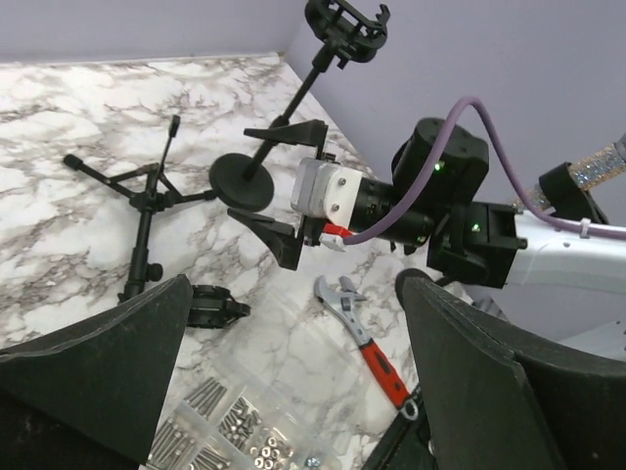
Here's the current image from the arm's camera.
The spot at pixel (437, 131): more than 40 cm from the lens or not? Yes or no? no
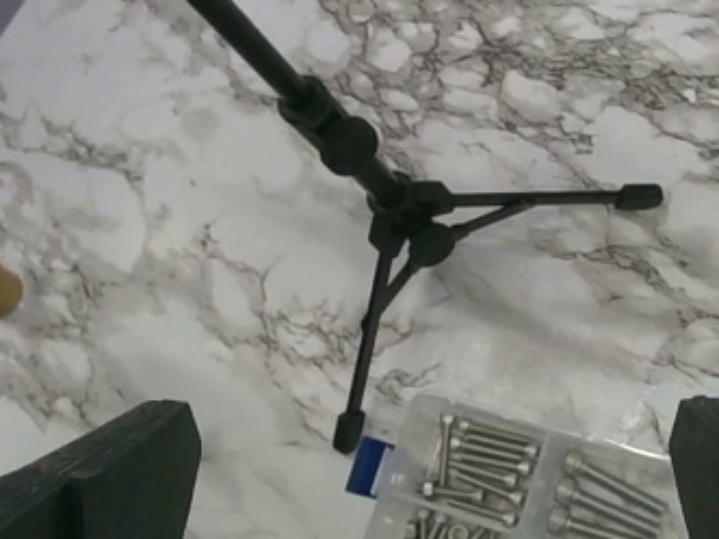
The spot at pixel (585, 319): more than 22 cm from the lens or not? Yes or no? yes
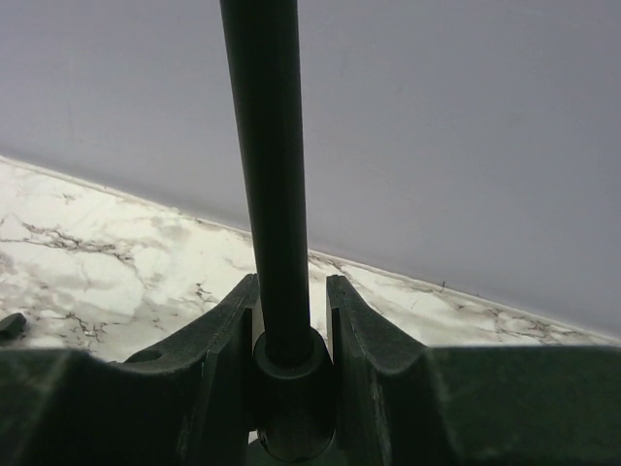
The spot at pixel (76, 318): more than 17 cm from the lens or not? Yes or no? yes
